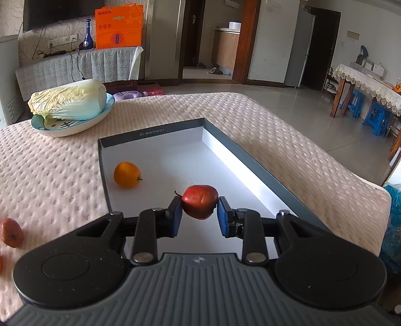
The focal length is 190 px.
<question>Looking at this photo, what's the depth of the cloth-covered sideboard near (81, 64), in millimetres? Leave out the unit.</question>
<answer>1196</answer>
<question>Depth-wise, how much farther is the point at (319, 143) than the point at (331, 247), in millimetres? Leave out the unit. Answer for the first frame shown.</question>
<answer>1455</answer>
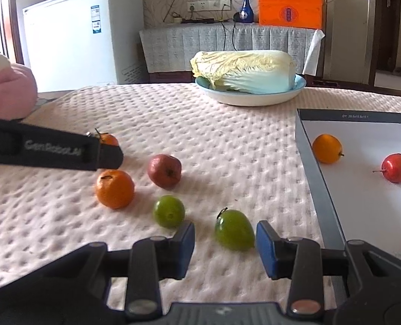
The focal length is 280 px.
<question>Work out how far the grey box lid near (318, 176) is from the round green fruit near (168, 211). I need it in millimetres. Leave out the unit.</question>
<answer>124</answer>
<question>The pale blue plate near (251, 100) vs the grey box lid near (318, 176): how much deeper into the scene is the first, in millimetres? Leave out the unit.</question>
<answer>213</answer>
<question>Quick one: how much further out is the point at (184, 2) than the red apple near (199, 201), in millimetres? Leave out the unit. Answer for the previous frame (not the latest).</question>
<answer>1353</answer>
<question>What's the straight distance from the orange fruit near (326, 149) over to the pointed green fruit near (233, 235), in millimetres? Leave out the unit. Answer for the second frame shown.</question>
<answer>152</answer>
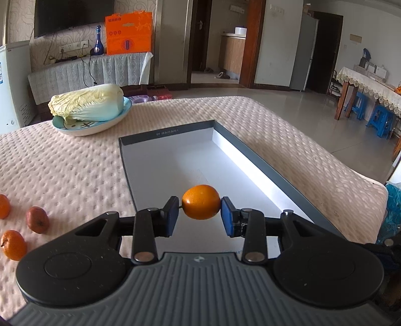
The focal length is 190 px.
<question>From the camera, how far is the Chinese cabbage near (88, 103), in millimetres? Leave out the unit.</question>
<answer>339</answer>
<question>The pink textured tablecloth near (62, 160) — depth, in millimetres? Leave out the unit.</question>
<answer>274</answer>
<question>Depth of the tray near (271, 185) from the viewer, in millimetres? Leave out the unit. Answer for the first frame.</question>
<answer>210</answer>
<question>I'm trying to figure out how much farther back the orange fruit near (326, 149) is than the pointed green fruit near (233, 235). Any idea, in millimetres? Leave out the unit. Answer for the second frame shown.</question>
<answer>81</answer>
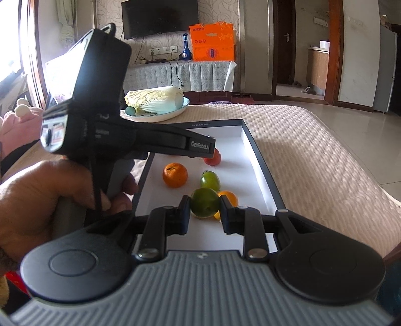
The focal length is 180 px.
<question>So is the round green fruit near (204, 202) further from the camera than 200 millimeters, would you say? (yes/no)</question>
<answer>no</answer>
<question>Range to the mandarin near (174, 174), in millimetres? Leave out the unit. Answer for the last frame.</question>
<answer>265</answer>
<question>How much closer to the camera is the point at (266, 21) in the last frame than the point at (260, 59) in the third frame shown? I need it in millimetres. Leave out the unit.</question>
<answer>694</answer>
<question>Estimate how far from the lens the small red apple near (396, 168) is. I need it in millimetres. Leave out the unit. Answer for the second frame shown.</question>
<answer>228</answer>
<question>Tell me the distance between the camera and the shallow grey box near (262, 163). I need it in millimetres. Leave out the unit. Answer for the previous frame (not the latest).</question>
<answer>251</answer>
